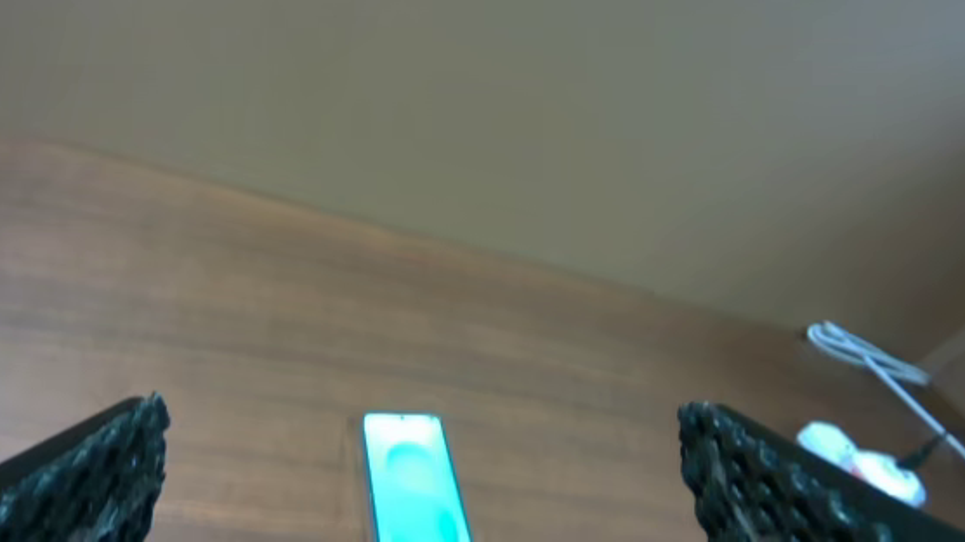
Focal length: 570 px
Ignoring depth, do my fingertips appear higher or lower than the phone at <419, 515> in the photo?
Higher
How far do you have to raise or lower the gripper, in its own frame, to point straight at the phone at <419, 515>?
Down 11.2in
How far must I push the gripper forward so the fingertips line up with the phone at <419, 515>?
Around 7.8in
